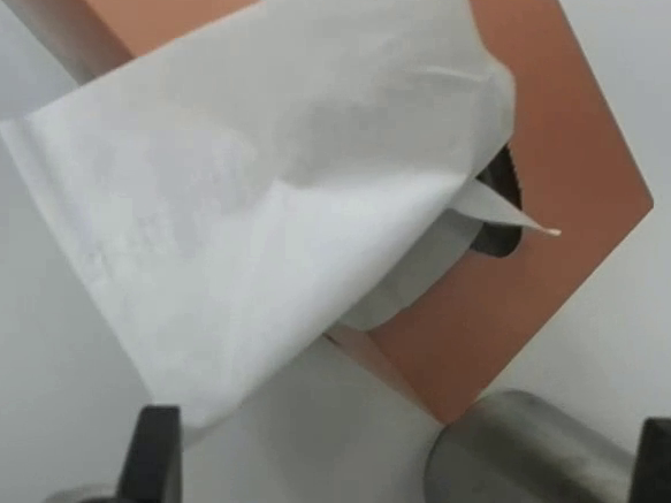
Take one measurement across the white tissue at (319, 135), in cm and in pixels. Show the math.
Physical size ≈ 9.5 cm
Edges: (83, 284), (478, 36)
Apparent size = √((478 − 83)² + (284 − 36)²) = 466 px
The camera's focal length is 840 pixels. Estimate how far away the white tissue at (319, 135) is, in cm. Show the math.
Distance from the camera = focal length × physical size / apparent size = 840 × 9.5 / 466 = 17.1 cm
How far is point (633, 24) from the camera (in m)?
0.442
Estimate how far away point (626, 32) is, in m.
0.442
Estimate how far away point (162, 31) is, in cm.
21.5
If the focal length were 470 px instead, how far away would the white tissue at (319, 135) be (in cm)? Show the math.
Distance from the camera = focal length × physical size / apparent size = 470 × 9.5 / 466 = 9.6 cm
